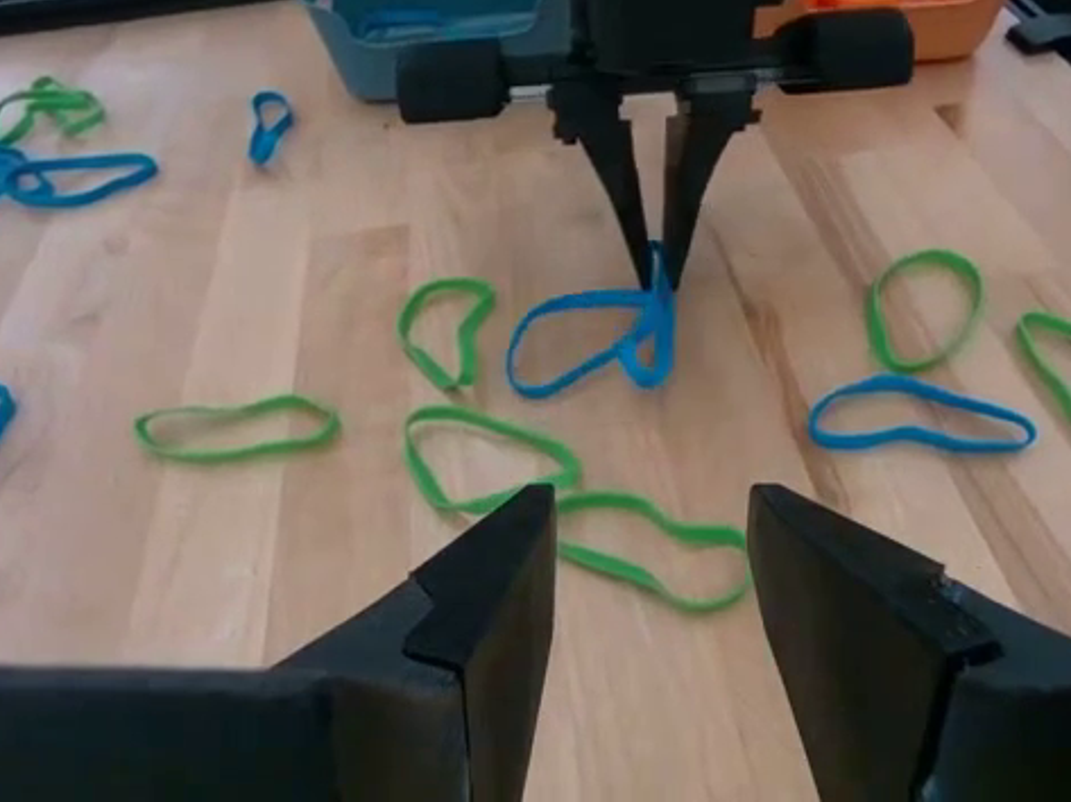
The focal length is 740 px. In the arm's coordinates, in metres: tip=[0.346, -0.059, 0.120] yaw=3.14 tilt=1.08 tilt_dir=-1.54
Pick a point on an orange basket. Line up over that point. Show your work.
Orange basket: pixel (947, 21)
Going straight down, the gripper lands at: (652, 768)
Offset right in the picture ≈ 0.178 m
Offset up in the picture ≈ 0.352 m
Picture right, in the arm's axes = (cos(yaw), sin(yaw)) = (cos(3.14), sin(3.14)) = (-1.000, 0.002)
Picture up, in the arm's axes = (-sin(yaw), cos(yaw)) = (-0.002, -1.000)
Move = offset right · picture right + offset up · picture up = 0.178 · (-1.000, 0.002) + 0.352 · (-0.002, -1.000) = (-0.179, -0.352) m
Goal = tip + move = (0.346, -0.059) + (-0.179, -0.352) = (0.167, -0.411) m
Length of the move = √((-0.179)² + (-0.352)²) = 0.395 m
Lined up before the move (within 0.02 m)? 0.395 ≥ 0.02, so no
